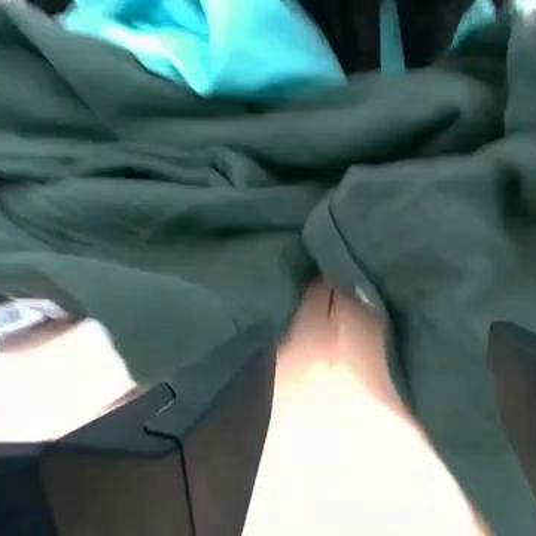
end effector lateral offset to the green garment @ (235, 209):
left 6.1 cm
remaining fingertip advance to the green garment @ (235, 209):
14.1 cm
